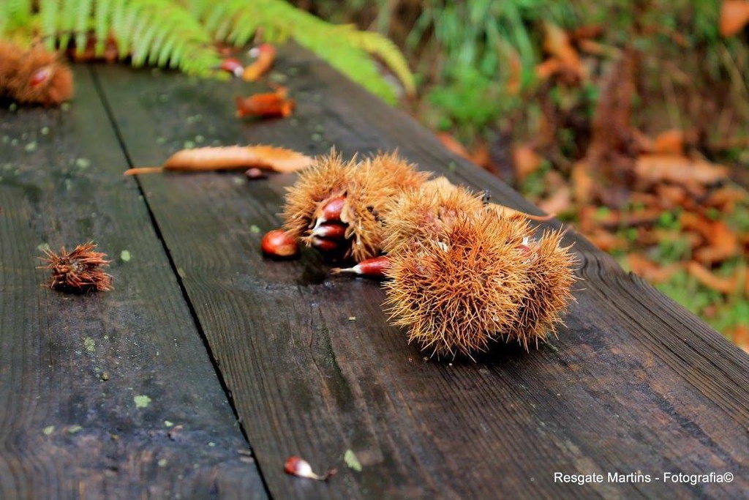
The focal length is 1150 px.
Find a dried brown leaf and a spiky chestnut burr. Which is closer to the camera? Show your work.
Dried brown leaf: pixel (679, 169), depth ≈ 149.6 cm
Spiky chestnut burr: pixel (460, 284), depth ≈ 60.4 cm
Comparison: 60.4 < 149.6
Closer: spiky chestnut burr
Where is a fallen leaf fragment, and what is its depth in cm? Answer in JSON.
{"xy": [230, 159], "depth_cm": 82.3}
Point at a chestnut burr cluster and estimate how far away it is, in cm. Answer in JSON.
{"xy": [434, 252], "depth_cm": 61.3}
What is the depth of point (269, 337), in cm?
64.0
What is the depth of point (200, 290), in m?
0.675
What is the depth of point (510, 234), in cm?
62.3
